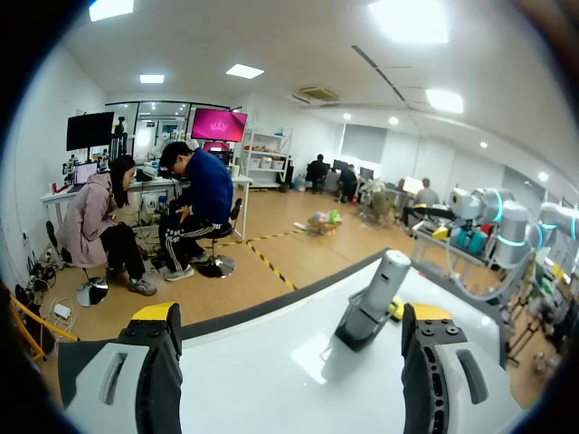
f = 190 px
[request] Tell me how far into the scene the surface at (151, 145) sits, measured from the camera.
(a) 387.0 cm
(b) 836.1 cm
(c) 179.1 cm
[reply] a
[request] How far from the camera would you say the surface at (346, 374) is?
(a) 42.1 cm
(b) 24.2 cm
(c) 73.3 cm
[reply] b
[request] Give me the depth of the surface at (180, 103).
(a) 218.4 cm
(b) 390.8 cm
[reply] b
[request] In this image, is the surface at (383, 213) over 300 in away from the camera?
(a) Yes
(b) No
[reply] b
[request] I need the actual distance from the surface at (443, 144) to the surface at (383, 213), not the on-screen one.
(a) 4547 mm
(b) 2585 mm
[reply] b
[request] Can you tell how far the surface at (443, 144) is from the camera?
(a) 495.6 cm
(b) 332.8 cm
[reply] b
